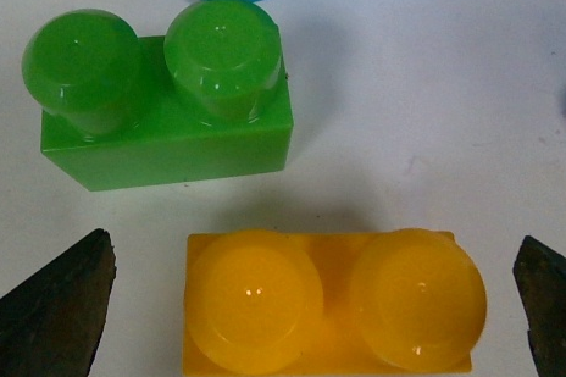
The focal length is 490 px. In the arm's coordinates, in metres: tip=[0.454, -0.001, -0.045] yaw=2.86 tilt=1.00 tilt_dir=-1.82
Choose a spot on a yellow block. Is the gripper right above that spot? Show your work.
Yellow block: at (329, 303)
Where the gripper would land: (312, 254)
Error right in the picture ~ 0.003 m
Error up in the picture ~ -0.011 m
Picture right, in the arm's axes = (cos(yaw), sin(yaw)) = (cos(2.86), sin(2.86)) = (-0.961, 0.278)
Picture up, in the arm's axes = (-sin(yaw), cos(yaw)) = (-0.278, -0.961)
Move = error right * picture right + error up * picture up = 0.003 * (-0.961, 0.278) + (-0.011) * (-0.278, -0.961) = (0.000, 0.011) m
New position = tip + move = (0.454, -0.001) + (0.000, 0.011) = (0.454, 0.010) m
Length of the move = sqrt(0.000**2 + 0.011**2) = 0.011 m
Lined up (within 0.02 m)? 0.011 < 0.02, so yes
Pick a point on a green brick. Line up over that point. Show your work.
Green brick: at (170, 98)
Where the gripper would land: (312, 254)
Error right in the picture ~ -0.035 m
Error up in the picture ~ 0.038 m
Picture right, in the arm's axes = (cos(yaw), sin(yaw)) = (cos(2.86), sin(2.86)) = (-0.961, 0.278)
Picture up, in the arm's axes = (-sin(yaw), cos(yaw)) = (-0.278, -0.961)
Move = error right * picture right + error up * picture up = -0.035 * (-0.961, 0.278) + 0.038 * (-0.278, -0.961) = (0.023, -0.046) m
New position = tip + move = (0.454, -0.001) + (0.023, -0.046) = (0.477, -0.047) m
Length of the move = sqrt(0.023**2 + (-0.046)**2) = 0.051 m
Lined up already (within 0.02 m)? 0.051 >= 0.02, so no
